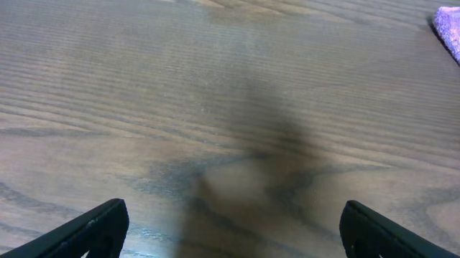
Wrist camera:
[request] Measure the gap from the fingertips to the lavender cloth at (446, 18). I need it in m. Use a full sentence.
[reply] The lavender cloth is located 0.358 meters from the end effector's fingertips.
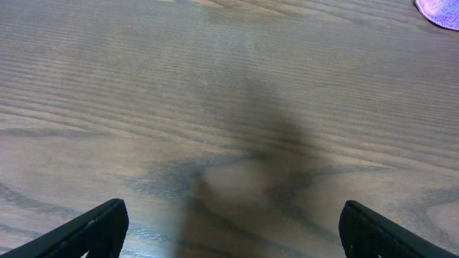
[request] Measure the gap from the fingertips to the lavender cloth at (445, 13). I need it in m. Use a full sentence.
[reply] The lavender cloth is located 0.377 meters from the end effector's fingertips.
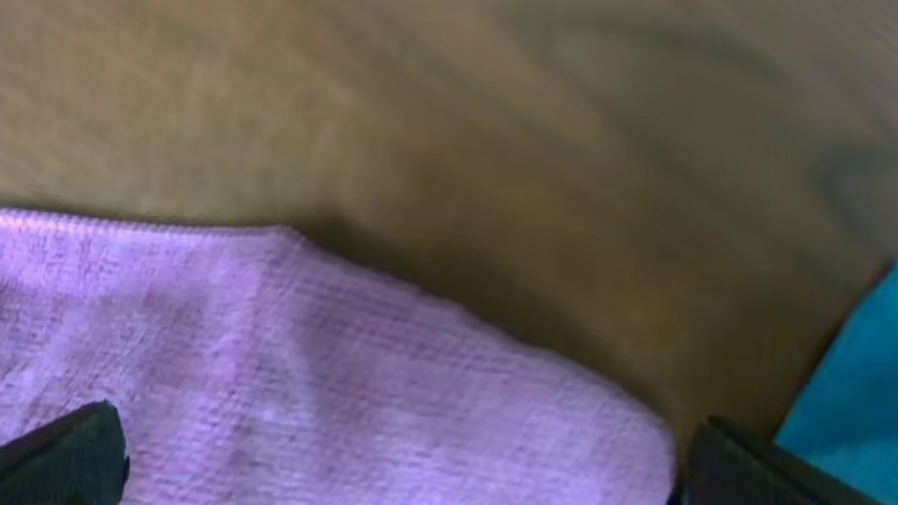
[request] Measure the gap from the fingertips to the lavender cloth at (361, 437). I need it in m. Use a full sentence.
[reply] The lavender cloth at (361, 437) is located 0.102 meters from the end effector's fingertips.
